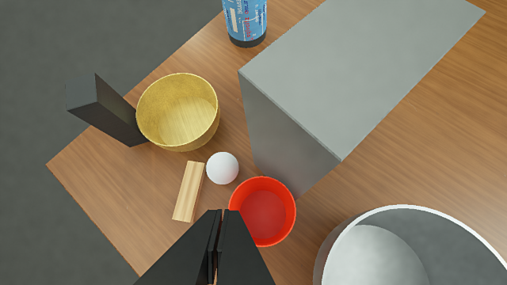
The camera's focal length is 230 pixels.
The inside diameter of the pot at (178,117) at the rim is 100 mm.
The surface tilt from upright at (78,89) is 90 degrees.
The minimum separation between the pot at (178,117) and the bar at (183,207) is 12 mm.
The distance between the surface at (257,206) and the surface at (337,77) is 203 mm.
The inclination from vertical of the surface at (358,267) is 90 degrees.
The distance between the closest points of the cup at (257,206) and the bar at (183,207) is 53 mm.
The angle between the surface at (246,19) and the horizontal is 90 degrees.
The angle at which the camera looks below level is 70 degrees.
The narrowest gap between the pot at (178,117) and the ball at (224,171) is 22 mm.
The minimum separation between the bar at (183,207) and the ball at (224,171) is 8 mm.
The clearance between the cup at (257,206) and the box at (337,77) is 4 mm.
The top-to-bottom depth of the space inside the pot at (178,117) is 43 mm.
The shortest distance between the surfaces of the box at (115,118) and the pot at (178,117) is 5 mm.
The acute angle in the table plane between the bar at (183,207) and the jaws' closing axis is 82 degrees.
